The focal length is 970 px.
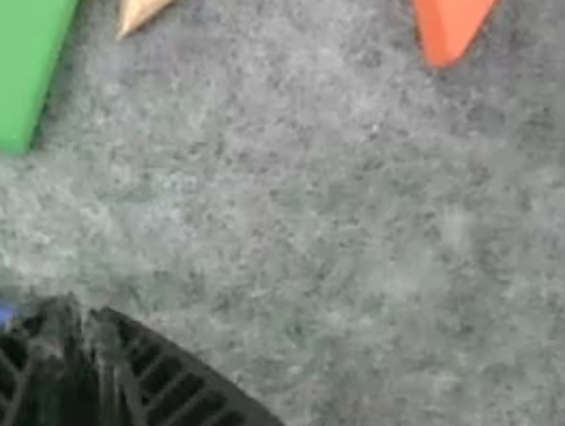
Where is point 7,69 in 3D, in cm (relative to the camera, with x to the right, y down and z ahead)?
(-3.6, -1.9, 12.3)

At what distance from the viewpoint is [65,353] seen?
0.371 ft

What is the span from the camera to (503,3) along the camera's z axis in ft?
0.52

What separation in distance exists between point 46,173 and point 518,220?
0.235 ft

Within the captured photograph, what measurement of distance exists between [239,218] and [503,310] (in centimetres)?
4.2

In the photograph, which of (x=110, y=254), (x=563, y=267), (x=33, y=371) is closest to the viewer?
(x=33, y=371)

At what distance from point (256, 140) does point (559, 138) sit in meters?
0.05

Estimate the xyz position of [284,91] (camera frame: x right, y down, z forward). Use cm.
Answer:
(0.0, -1.8, 14.6)

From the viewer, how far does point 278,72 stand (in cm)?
14.6

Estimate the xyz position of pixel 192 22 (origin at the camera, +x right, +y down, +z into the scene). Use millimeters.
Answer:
(-13, -28, 142)

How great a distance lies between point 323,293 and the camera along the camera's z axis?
0.477ft

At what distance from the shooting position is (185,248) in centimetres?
14.0

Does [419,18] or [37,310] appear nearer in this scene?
[37,310]

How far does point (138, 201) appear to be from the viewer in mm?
139

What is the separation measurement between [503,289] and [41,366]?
0.07 meters

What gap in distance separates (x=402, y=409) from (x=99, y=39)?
0.07 meters

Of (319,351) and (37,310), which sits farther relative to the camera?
(319,351)

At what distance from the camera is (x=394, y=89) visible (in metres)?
0.15

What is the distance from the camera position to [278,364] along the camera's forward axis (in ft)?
0.47

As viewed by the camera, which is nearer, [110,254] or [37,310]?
[37,310]

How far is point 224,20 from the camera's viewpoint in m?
0.14

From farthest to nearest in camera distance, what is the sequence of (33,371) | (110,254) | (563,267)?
(563,267)
(110,254)
(33,371)
